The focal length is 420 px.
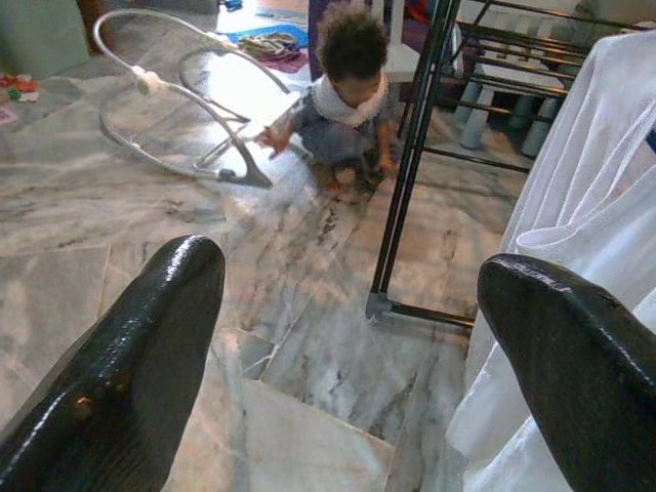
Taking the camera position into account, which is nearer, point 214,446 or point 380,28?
point 214,446

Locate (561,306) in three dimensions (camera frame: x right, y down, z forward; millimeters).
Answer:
(40, 11, 74)

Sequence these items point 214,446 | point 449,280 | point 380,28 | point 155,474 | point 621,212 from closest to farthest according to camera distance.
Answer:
point 155,474 → point 621,212 → point 214,446 → point 380,28 → point 449,280

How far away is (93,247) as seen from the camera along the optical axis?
1.044 meters

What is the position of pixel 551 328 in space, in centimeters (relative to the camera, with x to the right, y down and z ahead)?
(3.9, 1.5, 7.6)

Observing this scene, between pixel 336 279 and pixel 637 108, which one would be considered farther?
pixel 336 279

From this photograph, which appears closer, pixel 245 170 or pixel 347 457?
pixel 347 457

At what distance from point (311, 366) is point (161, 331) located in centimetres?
85.4

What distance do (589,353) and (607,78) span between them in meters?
0.432

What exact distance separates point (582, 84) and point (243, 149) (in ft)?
3.401

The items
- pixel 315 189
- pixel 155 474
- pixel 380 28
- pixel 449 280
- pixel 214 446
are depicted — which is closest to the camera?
pixel 155 474

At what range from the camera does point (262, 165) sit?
138.7 centimetres

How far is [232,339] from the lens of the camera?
90.8 cm

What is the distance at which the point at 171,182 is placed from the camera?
1270mm

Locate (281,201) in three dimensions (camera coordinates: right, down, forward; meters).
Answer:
(-0.155, -0.128, 1.264)

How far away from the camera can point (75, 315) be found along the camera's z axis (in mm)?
902

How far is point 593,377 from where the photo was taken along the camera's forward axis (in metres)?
0.066

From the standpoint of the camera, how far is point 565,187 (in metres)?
0.447

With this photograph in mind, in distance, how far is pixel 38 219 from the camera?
1093 millimetres

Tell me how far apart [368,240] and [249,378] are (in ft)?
1.685

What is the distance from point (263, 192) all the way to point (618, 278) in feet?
3.493

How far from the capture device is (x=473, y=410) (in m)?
0.521

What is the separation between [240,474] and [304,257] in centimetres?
53.6
